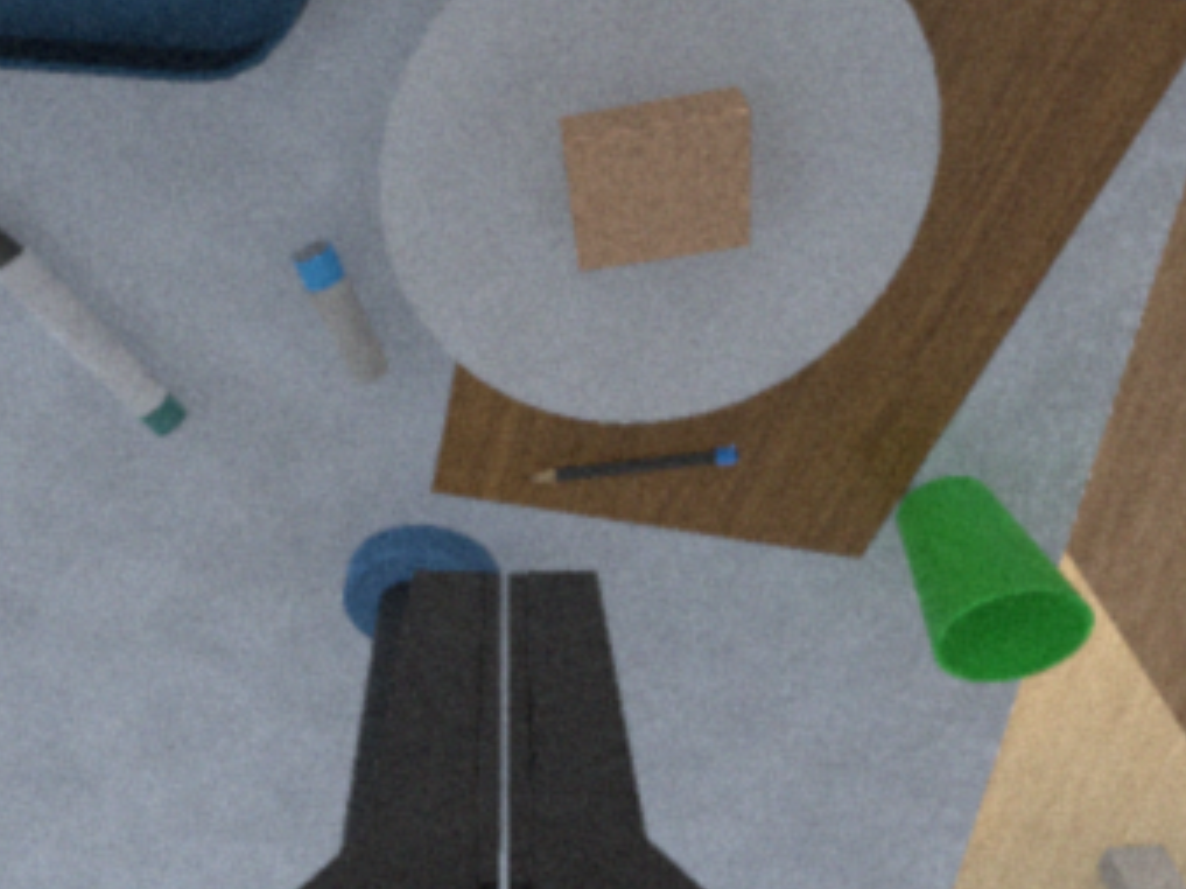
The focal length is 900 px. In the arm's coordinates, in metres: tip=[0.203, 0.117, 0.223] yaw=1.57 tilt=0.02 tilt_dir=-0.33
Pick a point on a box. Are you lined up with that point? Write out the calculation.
Box: pixel (659, 180)
Where the gripper would land: (511, 30)
Gap right in the picture ≈ 0.055 m
Gap up in the picture ≈ -0.047 m
Picture right, in the arm's axes = (cos(yaw), sin(yaw)) = (cos(1.57), sin(1.57)) = (0.001, 1.000)
Picture up, in the arm's axes = (-sin(yaw), cos(yaw)) = (-1.000, 0.001)
Move = gap right × picture right + gap up × picture up = 0.055 × (0.001, 1.000) + (-0.047) × (-1.000, 0.001) = (0.047, 0.055) m
Target = tip + move = (0.203, 0.117) + (0.047, 0.055) = (0.250, 0.172) m
Distance to move = √(0.047² + 0.055²) = 0.072 m
Lined up (within 0.02 m)? 0.072 ≥ 0.02, so no
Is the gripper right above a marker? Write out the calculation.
Marker: pixel (68, 316)
Where the gripper would land: (511, 30)
Gap right in the picture ≈ -0.195 m
Gap up in the picture ≈ -0.113 m
Picture right, in the arm's axes = (cos(yaw), sin(yaw)) = (cos(1.57), sin(1.57)) = (0.001, 1.000)
Picture up, in the arm's axes = (-sin(yaw), cos(yaw)) = (-1.000, 0.001)
Move = gap right × picture right + gap up × picture up = -0.195 × (0.001, 1.000) + (-0.113) × (-1.000, 0.001) = (0.113, -0.195) m
Target = tip + move = (0.203, 0.117) + (0.113, -0.195) = (0.316, -0.078) m
Distance to move = √(0.113² + (-0.195)²) = 0.225 m
Lined up (within 0.02 m)? 0.225 ≥ 0.02, so no
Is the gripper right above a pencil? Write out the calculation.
Pencil: pixel (638, 467)
Where the gripper would land: (511, 30)
Gap right in the picture ≈ 0.064 m
Gap up in the picture ≈ -0.204 m
Picture right, in the arm's axes = (cos(yaw), sin(yaw)) = (cos(1.57), sin(1.57)) = (0.001, 1.000)
Picture up, in the arm's axes = (-sin(yaw), cos(yaw)) = (-1.000, 0.001)
Move = gap right × picture right + gap up × picture up = 0.064 × (0.001, 1.000) + (-0.204) × (-1.000, 0.001) = (0.204, 0.064) m
Target = tip + move = (0.203, 0.117) + (0.204, 0.064) = (0.407, 0.181) m
Distance to move = √(0.204² + 0.064²) = 0.214 m
Lined up (within 0.02 m)? 0.214 ≥ 0.02, so no
